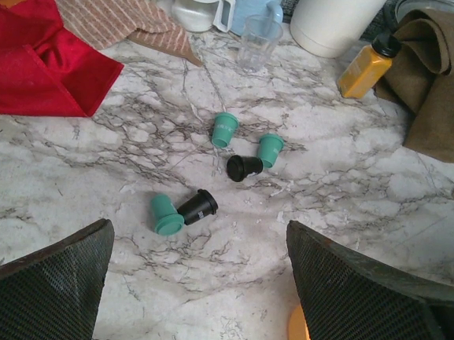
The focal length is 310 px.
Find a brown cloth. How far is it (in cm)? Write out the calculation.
Location: (103, 23)
Edges: (61, 14), (187, 35)
Span in the image = sqrt((187 - 61)**2 + (35 - 14)**2) = 128 px
Actual span ~ 19.7 cm
Depth = focal length * actual span / span in the image = 310 * 19.7 / 128 = 47.7 cm
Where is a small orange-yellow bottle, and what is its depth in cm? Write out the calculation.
Location: (372, 62)
Edges: (356, 56), (380, 77)
Span in the image = sqrt((380 - 356)**2 + (77 - 56)**2) = 32 px
Actual span ~ 5.2 cm
Depth = focal length * actual span / span in the image = 310 * 5.2 / 32 = 50.4 cm
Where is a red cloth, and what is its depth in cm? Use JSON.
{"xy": [17, 63], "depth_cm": 37.2}
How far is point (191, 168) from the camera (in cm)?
41.8
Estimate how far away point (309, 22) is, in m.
0.559
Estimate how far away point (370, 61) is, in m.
0.488
